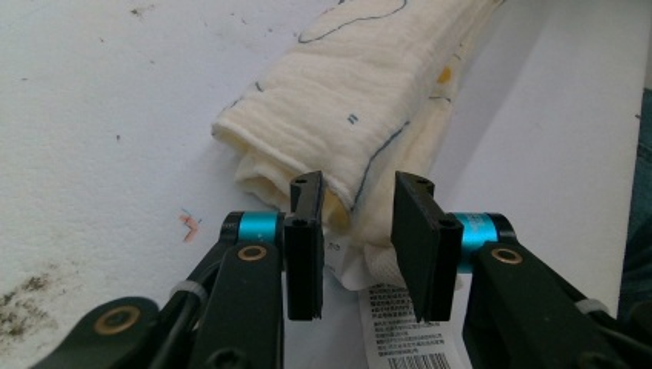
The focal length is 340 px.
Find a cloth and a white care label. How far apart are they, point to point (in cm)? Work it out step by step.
Cloth: pixel (343, 114), depth ≈ 11.8 cm
White care label: pixel (406, 343), depth ≈ 11.0 cm
Difference in the image plane ≈ 8.0 cm
Depth difference = 11.8 − 11.0 = 0.8 cm
Total distance = √(difference in the image plane² + depth difference²) = √(8.0² + 0.8²) = 8.0 cm
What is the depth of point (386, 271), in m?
0.10
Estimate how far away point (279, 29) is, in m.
0.19
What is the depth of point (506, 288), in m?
0.06
